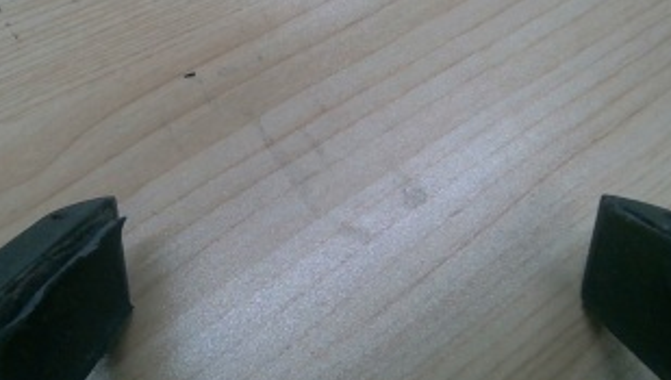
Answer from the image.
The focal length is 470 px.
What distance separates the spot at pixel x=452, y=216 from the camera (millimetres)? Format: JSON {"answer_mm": 108}
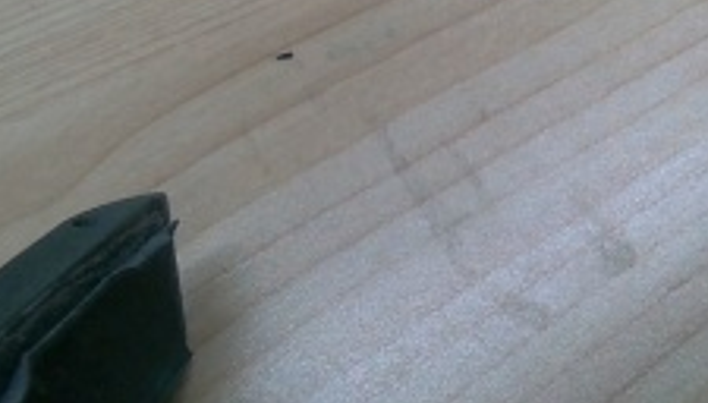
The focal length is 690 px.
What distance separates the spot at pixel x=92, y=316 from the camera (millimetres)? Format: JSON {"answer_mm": 71}
